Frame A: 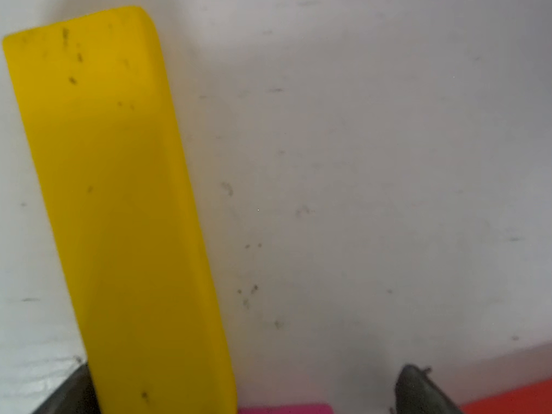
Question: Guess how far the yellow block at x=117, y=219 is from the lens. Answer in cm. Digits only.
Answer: 7.8

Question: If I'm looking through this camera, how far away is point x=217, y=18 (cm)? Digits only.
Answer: 8.4

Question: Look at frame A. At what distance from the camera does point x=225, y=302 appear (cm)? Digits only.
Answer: 9.9

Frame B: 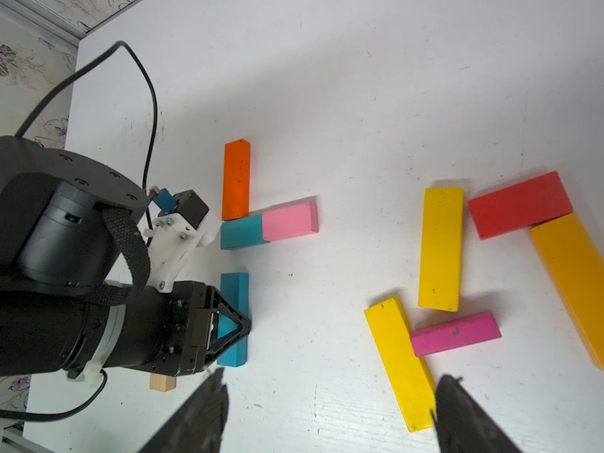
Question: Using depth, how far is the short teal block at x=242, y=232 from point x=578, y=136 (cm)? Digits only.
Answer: 30.4

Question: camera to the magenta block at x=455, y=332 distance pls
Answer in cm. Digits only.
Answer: 20.4

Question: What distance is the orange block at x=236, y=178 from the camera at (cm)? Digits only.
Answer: 34.8

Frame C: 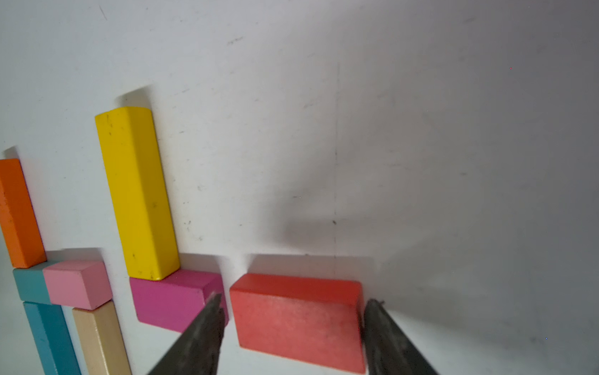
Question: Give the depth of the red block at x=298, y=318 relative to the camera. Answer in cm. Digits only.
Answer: 10.2

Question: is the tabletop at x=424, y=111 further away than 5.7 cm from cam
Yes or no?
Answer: yes

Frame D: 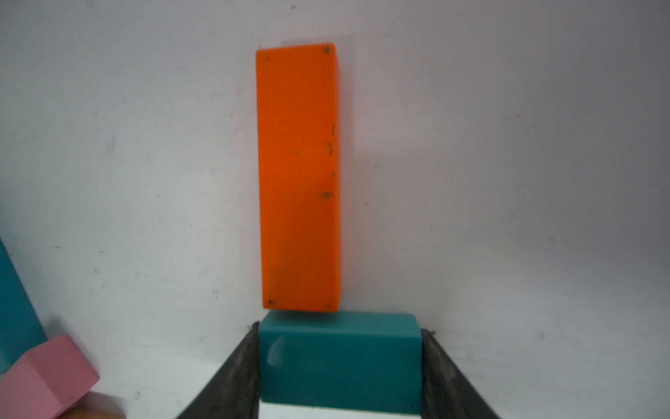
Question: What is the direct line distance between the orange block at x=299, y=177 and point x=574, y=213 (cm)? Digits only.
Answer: 9.9

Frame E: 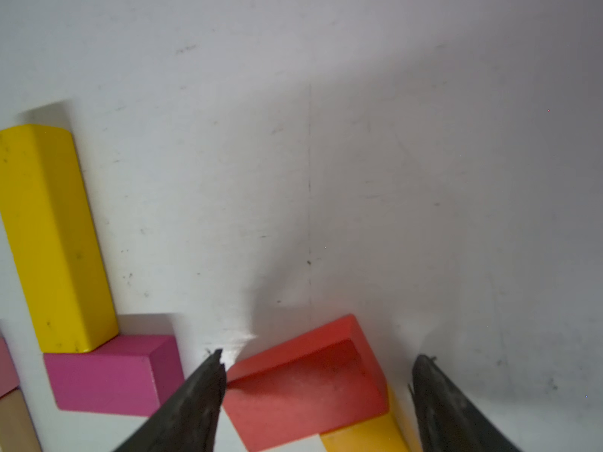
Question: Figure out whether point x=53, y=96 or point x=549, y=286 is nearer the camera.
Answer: point x=549, y=286

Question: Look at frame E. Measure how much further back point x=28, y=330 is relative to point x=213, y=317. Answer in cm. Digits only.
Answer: 3.2

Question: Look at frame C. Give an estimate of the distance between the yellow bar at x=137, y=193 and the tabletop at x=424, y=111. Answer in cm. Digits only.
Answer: 14.1

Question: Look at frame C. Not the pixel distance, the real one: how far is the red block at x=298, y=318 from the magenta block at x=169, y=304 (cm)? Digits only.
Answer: 8.0

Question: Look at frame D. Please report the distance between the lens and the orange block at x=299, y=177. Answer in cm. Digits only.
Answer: 8.1

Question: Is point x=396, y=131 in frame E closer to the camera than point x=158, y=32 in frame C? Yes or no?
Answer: yes

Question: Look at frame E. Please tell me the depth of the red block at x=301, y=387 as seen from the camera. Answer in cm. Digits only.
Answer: 9.1

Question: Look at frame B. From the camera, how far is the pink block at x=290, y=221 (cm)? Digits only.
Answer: 30.0

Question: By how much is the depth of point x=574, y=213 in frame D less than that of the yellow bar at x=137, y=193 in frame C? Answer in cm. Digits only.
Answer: 4.1

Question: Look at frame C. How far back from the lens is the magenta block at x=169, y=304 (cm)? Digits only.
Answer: 13.4

